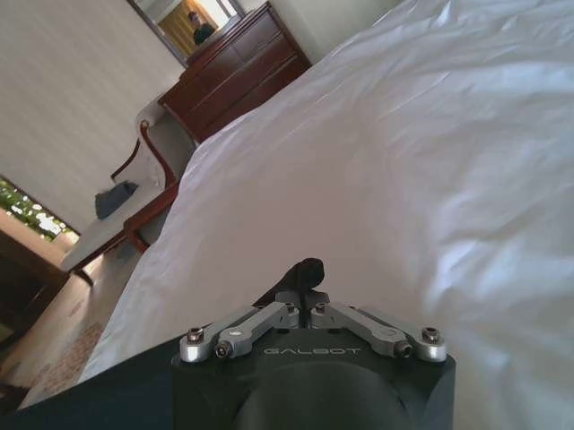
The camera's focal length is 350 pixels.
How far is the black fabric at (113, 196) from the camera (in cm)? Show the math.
True span ≈ 43.3 cm
Edge pixels: (96, 210), (131, 183)
Apparent span = √((131 - 96)² + (210 - 183)²) = 44 px
Depth = focal length × true span / apparent span = 350 × 43.3 / 44 = 344.4 cm
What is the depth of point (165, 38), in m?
2.83
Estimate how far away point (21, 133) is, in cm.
344.3
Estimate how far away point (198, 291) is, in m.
0.62
